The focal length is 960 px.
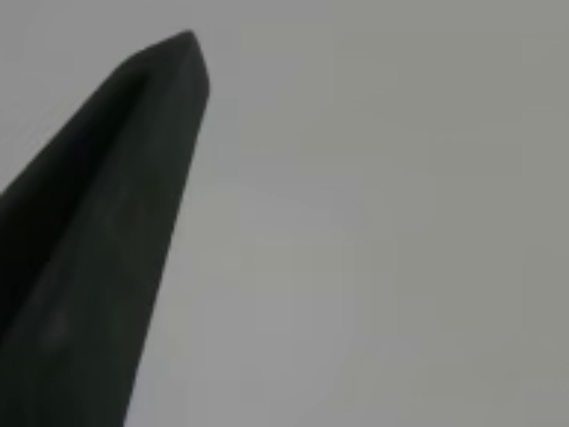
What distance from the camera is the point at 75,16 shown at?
38.5 cm

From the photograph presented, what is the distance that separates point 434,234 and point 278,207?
50 millimetres

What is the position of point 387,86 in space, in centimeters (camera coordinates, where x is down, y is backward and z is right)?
(-4.4, -33.2, 3.6)

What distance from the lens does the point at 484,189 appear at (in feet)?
0.964

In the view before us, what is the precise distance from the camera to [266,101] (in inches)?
13.26

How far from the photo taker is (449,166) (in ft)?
0.994

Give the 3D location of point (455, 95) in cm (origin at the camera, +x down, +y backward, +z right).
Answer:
(-4.0, -32.3, 5.9)

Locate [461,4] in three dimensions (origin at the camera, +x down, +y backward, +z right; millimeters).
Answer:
(-80, -356, 67)

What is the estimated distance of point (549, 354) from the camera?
253 millimetres

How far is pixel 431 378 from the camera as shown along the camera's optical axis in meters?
0.256

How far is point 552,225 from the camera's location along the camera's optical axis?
0.920ft

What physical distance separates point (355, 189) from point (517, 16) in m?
0.101

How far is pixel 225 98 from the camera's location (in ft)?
1.120

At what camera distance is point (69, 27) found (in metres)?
0.380
